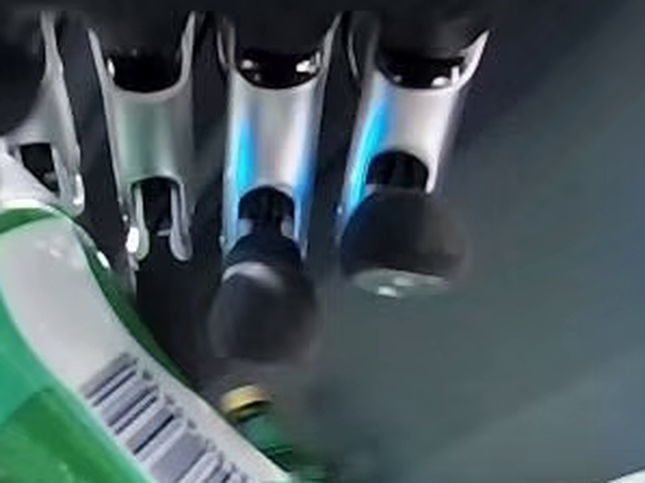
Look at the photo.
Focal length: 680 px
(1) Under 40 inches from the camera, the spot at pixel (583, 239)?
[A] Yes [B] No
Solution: A
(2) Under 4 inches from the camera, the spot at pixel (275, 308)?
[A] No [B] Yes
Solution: A
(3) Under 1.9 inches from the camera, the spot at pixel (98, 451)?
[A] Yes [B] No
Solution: B
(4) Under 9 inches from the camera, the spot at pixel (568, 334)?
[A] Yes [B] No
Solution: B
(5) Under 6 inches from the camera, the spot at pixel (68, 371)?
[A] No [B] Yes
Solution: B
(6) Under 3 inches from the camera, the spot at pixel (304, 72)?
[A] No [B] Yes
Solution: A
